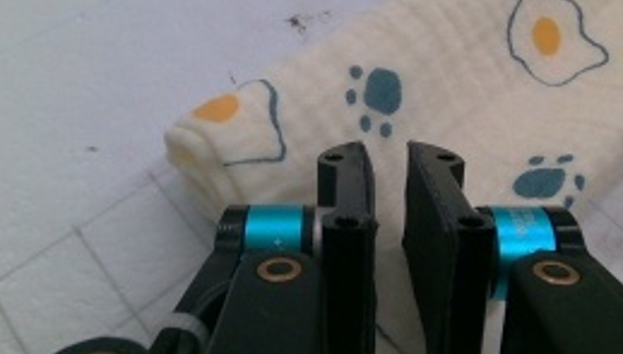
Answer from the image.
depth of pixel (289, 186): 95 millimeters.
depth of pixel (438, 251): 77 millimeters.
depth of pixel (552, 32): 130 millimeters.
